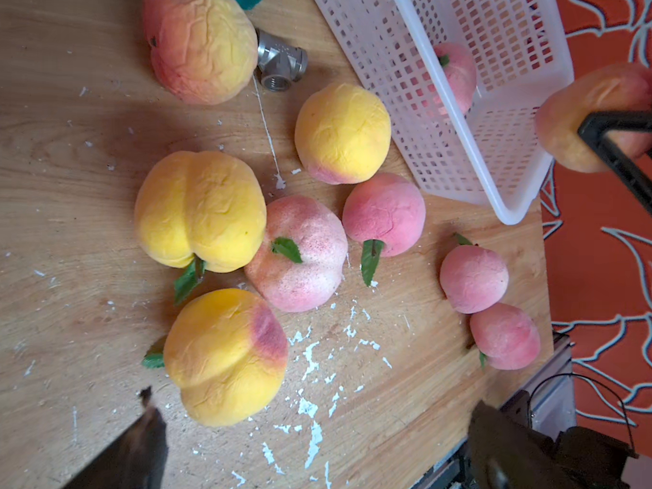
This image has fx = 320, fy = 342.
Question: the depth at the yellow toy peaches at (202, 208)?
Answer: ~6.8 inches

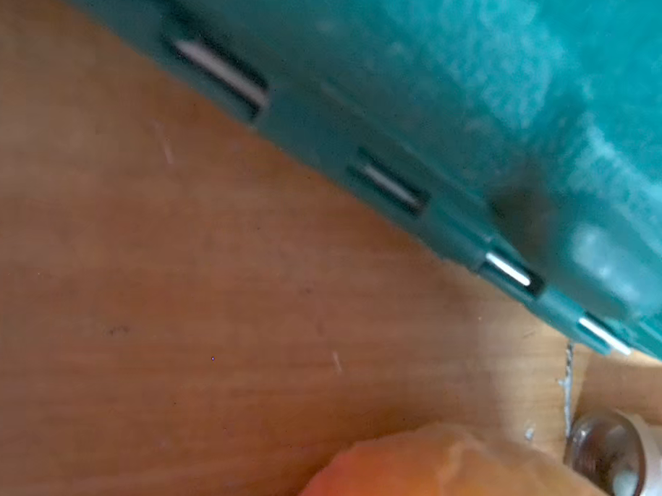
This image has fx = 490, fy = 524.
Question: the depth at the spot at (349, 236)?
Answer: ~4.0 inches

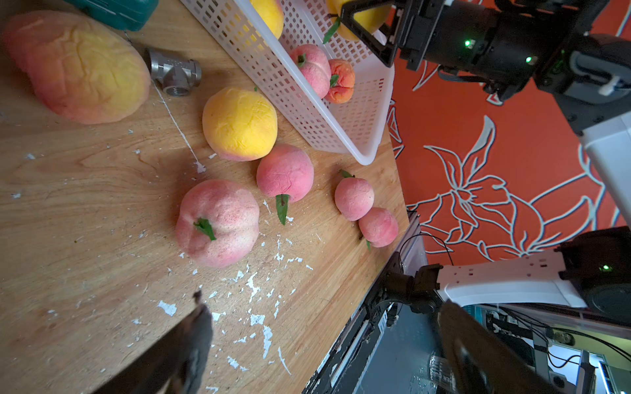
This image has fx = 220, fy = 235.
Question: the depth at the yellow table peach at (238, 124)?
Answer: ~8.1 inches

